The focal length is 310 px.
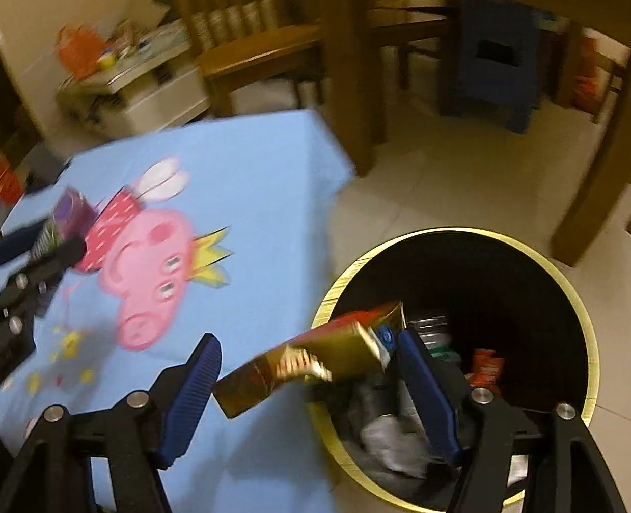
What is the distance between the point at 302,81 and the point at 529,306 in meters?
1.355

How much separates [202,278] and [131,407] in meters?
0.189

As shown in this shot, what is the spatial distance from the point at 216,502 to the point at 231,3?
1.335m

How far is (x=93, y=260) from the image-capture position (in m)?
0.275

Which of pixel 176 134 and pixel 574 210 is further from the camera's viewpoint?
pixel 574 210

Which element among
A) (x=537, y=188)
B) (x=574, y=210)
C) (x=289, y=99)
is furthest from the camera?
(x=289, y=99)

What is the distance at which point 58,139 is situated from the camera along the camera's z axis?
6.750 ft

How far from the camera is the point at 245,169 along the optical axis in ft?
1.065

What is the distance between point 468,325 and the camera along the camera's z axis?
1.142ft

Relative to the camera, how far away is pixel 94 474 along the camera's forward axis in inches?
5.52

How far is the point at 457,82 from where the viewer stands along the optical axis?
105.1cm

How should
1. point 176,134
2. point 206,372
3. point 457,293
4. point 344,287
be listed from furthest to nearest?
point 176,134 → point 457,293 → point 344,287 → point 206,372

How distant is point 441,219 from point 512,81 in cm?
71.5

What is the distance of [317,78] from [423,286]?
1242 millimetres

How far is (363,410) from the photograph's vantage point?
0.372m

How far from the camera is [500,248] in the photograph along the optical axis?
26.3cm

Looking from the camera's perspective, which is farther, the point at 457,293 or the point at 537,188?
the point at 537,188

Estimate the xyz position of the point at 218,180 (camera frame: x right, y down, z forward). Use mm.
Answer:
(-105, -82, 322)

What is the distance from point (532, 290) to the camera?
255mm

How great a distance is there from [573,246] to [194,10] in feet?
4.663

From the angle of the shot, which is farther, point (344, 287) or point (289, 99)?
point (289, 99)

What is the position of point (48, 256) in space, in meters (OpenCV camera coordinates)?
(-0.147, 0.000, 0.126)

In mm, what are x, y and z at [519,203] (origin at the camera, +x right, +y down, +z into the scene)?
(671, -173, 860)
